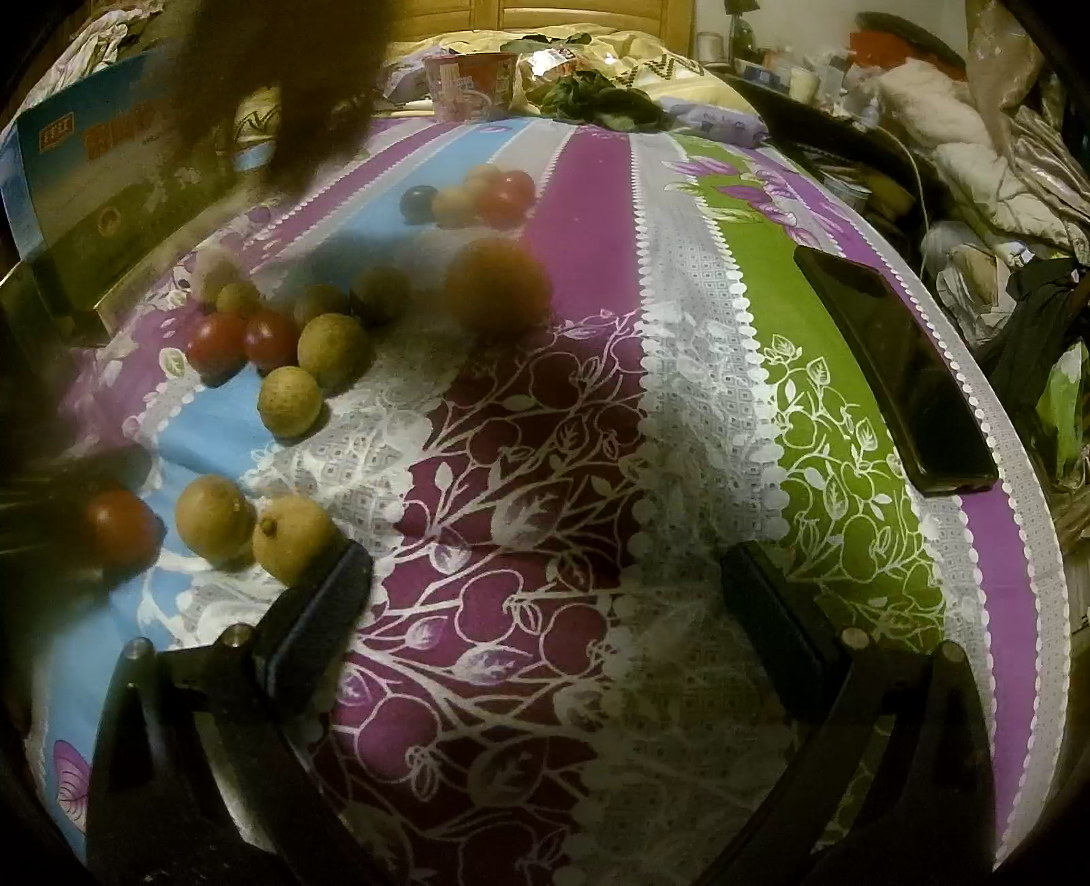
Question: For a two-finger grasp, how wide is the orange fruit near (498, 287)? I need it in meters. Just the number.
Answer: 0.039

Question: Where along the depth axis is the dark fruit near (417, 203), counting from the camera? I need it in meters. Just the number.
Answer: 0.231

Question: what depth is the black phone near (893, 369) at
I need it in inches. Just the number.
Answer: 5.6

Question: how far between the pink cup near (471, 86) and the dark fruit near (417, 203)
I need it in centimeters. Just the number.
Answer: 33.5

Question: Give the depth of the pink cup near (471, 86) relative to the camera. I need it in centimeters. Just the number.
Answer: 39.2

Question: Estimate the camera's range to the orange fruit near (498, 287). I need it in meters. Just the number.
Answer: 0.137

